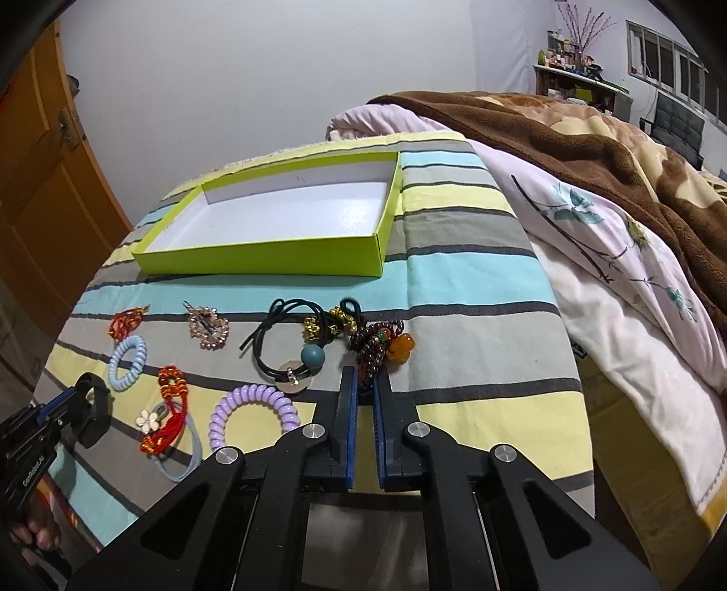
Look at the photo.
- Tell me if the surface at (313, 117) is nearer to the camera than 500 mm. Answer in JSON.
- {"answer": false}
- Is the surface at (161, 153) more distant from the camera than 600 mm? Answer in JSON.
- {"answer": true}
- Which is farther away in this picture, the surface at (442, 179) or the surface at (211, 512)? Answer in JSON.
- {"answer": "surface at (442, 179)"}
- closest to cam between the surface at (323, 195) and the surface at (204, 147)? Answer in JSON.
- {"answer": "surface at (323, 195)"}
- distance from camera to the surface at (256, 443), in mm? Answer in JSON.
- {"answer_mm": 126}
